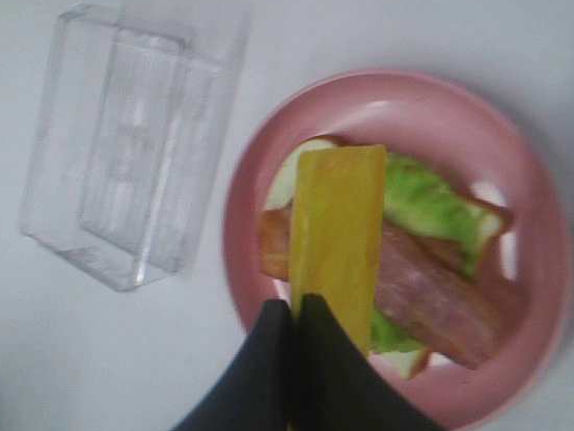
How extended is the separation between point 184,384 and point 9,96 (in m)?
0.323

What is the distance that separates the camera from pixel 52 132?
423 millimetres

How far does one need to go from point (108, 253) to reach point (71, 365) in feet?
0.376

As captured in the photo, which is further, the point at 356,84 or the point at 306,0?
the point at 306,0

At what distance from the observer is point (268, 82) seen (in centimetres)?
35.8

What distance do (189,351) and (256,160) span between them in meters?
0.161

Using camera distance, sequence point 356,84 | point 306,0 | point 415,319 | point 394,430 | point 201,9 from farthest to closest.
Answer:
point 201,9, point 306,0, point 356,84, point 415,319, point 394,430

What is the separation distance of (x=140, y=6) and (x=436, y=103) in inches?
10.18

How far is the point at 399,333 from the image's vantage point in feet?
0.950

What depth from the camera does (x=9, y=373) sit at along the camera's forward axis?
1.675 ft

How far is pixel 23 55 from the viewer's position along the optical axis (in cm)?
48.7

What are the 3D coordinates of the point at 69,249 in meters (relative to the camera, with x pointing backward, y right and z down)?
(-0.416, -0.174, 0.027)

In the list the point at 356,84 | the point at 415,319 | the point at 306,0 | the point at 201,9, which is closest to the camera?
the point at 415,319

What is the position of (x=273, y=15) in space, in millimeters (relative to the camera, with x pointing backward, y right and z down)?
(-354, -9, -138)

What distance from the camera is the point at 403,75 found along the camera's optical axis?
282 millimetres

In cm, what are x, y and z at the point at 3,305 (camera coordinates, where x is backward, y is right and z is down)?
(-51.3, -27.6, 8.8)

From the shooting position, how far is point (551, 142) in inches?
10.80

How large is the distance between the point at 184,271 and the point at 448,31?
249 mm

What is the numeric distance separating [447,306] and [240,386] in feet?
0.681

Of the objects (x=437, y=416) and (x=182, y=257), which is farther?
(x=182, y=257)

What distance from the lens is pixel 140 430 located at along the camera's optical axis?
1.396 feet

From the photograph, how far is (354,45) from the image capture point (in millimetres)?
326

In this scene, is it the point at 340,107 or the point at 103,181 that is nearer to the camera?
the point at 340,107
